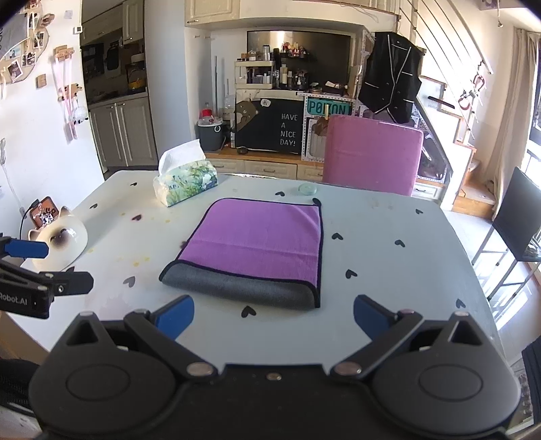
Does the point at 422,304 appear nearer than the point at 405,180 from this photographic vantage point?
Yes

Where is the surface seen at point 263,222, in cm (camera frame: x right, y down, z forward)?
(-2.9, -2.9, 60.2)

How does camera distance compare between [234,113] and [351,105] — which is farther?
[234,113]

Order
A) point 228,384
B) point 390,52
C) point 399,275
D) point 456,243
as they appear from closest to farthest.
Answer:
1. point 228,384
2. point 399,275
3. point 456,243
4. point 390,52

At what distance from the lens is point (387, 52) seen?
1.350m

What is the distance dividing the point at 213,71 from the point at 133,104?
2.872 ft

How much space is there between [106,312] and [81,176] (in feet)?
3.550

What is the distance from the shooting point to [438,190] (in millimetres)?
2036

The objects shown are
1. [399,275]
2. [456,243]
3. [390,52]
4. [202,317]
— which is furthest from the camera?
[390,52]

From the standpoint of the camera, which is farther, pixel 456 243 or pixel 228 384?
pixel 456 243

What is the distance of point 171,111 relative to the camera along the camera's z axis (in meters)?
1.976

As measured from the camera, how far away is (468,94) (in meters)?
1.382

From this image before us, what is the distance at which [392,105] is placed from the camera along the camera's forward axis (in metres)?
1.594

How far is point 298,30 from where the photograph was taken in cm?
174.2

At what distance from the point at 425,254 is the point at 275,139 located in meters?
1.849

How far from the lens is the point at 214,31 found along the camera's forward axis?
1830 mm

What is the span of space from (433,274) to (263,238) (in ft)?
1.293

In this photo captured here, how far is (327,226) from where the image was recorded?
0.602 metres

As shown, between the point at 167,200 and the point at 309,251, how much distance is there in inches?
15.73

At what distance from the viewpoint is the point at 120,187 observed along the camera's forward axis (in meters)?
0.752

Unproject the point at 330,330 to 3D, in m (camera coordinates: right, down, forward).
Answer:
(0.091, 0.159, 0.387)

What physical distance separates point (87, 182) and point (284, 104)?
1.587 m

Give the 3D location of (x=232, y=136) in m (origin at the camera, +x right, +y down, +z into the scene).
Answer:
(-0.415, -0.933, 2.243)
